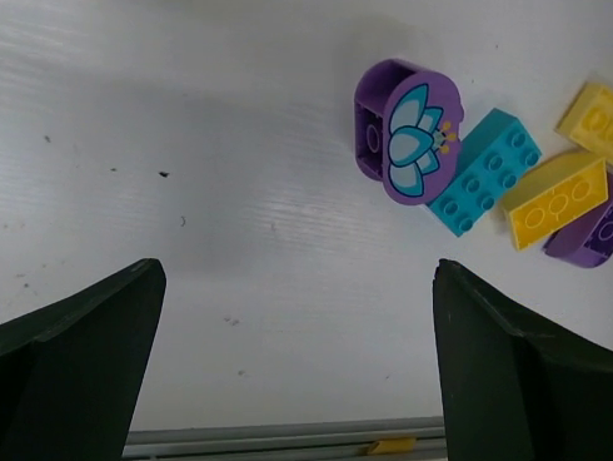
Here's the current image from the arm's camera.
- Report the depth value at the purple brick at (597, 227). Report lengths in centimetres. Round it. Leave out the unit.
= 30
- Need depth of the teal brick at (484, 169) from the camera. Report lengths in centimetres. Round it. Leave out the unit.
= 25
- The spot at (289, 158) — depth? Report lengths in centimetres. Round it. Leave out the unit.
= 24
- What's the distance to the spot at (29, 202) from the camera position? Report lengths in centimetres. Round it. Leave out the unit.
= 21
- How far is the spot at (307, 447) from where the picture was taken? Report lengths in centimetres. Round it. Leave out the unit.
= 35
- How far does the camera sit from the spot at (508, 45)? Report lengths in centimetres. Round it. Leave out the unit.
= 25
- distance from camera to the spot at (299, 297)? Report lengths in centimetres. Round it. Leave out the unit.
= 28
